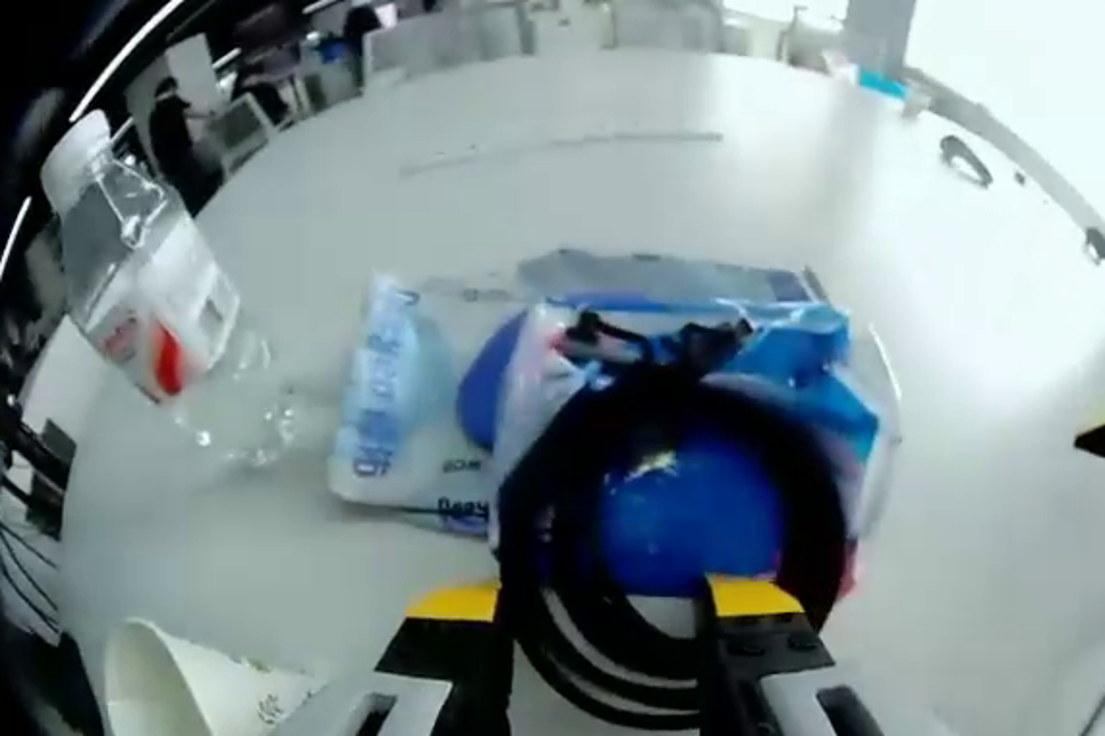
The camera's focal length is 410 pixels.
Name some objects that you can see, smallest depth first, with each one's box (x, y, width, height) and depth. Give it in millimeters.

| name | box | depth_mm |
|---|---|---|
| coiled black cable | [496, 361, 350, 369] | 112 |
| blue round object | [599, 429, 185, 168] | 121 |
| blue white plastic package | [328, 249, 570, 346] | 154 |

